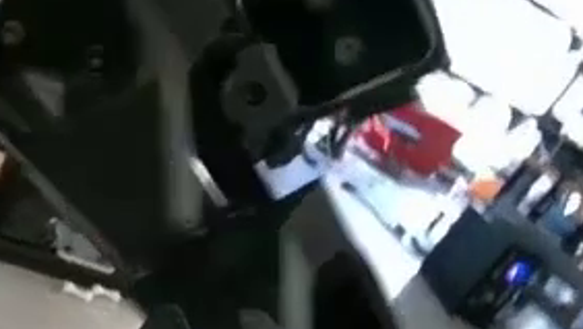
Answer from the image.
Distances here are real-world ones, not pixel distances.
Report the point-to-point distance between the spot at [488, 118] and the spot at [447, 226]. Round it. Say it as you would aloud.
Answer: eighty-eight centimetres
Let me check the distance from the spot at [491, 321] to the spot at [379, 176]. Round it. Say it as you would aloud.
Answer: one hundred twenty-three centimetres
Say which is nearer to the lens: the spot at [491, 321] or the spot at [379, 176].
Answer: the spot at [491, 321]
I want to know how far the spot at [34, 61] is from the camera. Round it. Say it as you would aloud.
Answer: fourteen centimetres
